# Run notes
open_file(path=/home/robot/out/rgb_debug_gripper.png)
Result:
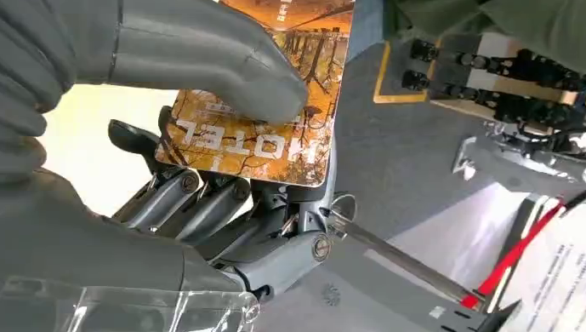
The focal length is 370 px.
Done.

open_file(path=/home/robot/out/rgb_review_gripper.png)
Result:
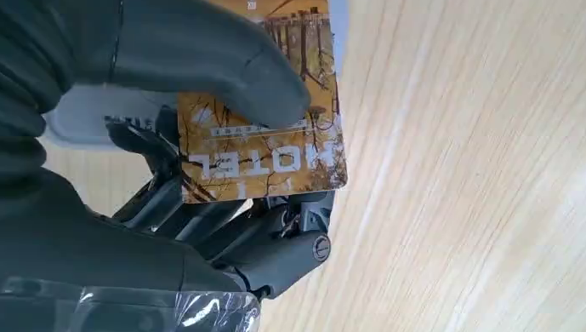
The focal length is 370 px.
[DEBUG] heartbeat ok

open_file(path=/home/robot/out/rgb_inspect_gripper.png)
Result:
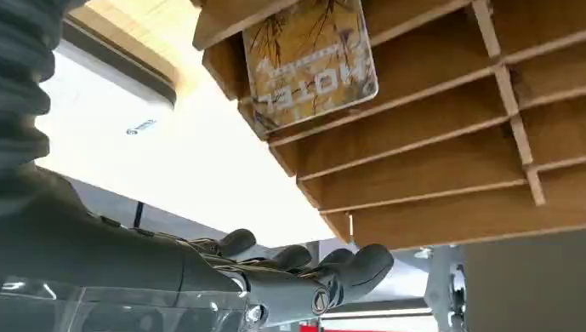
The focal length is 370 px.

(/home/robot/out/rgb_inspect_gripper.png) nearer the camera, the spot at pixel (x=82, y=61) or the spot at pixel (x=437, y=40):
the spot at pixel (x=437, y=40)
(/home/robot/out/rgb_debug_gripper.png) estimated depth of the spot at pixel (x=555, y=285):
5.93m
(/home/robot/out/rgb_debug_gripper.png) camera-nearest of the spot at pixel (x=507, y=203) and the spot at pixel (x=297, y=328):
the spot at pixel (x=297, y=328)
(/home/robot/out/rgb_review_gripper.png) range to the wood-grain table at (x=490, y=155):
0.23m
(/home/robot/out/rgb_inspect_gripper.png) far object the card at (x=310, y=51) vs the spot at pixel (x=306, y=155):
the spot at pixel (x=306, y=155)
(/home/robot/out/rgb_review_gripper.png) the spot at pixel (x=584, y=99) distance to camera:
0.22m
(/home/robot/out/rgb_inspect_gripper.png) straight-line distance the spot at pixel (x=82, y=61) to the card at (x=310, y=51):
0.17m
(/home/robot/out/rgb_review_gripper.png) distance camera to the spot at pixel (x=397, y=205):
0.23m
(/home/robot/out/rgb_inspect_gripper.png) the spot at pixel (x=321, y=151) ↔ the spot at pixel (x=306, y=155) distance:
0.01m
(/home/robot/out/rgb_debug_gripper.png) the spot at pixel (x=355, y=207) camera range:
2.26m
